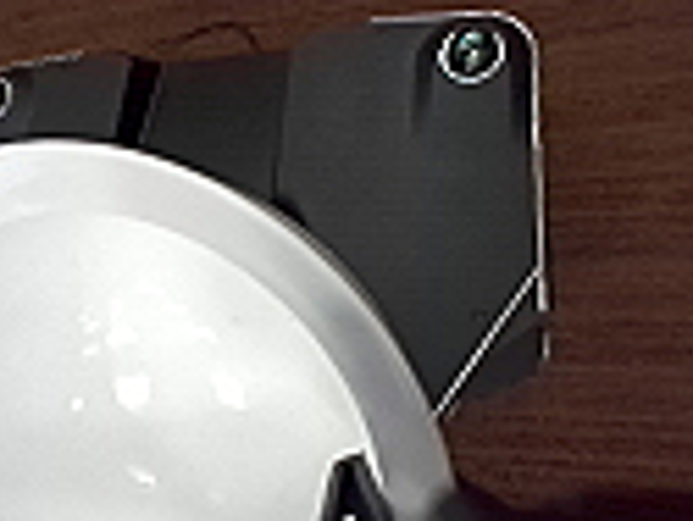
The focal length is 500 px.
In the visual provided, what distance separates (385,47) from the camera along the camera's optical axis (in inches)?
18.59

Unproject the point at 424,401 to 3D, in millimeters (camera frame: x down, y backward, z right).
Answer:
(36, -130, 20)

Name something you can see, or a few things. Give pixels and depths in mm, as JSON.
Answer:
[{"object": "white bowl", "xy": [113, 374], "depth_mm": 147}]

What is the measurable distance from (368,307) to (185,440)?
6.9 centimetres

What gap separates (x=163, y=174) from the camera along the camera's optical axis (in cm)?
12.6

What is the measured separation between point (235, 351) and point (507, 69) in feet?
1.30

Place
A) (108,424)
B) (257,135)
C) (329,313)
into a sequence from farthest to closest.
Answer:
(257,135), (108,424), (329,313)

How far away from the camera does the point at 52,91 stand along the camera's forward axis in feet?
1.86

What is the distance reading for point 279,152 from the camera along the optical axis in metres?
0.47

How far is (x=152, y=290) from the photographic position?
0.14 m

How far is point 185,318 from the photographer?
0.14m

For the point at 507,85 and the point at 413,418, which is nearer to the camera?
the point at 413,418

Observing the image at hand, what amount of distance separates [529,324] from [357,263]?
142mm

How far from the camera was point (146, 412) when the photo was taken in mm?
145

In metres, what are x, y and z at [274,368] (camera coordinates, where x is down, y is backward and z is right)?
(0.029, -0.133, -0.019)

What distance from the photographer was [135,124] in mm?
556

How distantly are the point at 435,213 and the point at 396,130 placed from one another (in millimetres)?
86
